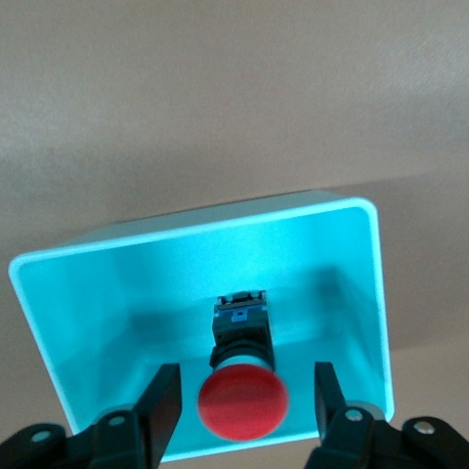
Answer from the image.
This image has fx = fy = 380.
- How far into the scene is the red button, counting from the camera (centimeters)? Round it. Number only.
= 15
